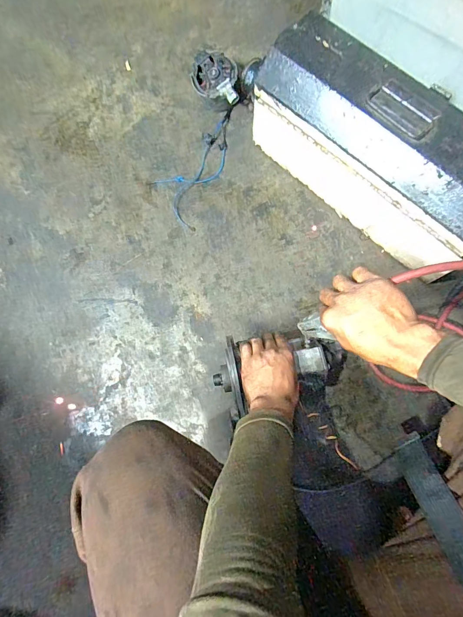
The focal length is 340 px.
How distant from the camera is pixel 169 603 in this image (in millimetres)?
272

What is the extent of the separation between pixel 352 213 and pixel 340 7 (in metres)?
0.359

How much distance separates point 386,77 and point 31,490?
3.161ft

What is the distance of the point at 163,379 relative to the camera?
65.4cm

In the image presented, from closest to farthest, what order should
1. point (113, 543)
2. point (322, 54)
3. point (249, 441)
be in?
point (113, 543) → point (249, 441) → point (322, 54)

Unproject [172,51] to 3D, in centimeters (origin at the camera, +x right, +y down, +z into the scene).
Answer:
(-14.8, -64.0, 84.1)

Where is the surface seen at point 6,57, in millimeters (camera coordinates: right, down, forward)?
(-565, -630, 847)

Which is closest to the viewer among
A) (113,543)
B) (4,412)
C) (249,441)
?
(113,543)

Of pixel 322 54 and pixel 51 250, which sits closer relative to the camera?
pixel 322 54

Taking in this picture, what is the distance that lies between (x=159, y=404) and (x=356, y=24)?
30.80 inches

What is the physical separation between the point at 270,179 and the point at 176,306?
0.346 metres

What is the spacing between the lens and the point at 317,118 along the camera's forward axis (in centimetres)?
57.6

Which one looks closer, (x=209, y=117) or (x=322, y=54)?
(x=322, y=54)

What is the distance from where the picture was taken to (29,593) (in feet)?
1.903

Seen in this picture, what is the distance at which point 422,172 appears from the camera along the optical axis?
0.523 meters

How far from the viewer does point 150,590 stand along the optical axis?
0.277 meters

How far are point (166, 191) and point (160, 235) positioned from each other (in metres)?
0.101

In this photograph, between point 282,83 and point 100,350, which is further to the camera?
point 100,350

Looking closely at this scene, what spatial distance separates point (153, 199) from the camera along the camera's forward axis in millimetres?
740

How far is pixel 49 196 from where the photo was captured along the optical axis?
74.4cm

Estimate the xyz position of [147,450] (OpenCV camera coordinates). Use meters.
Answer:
(-0.081, 0.138, 0.327)

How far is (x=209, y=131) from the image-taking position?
781mm

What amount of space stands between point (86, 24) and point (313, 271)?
33.77 inches
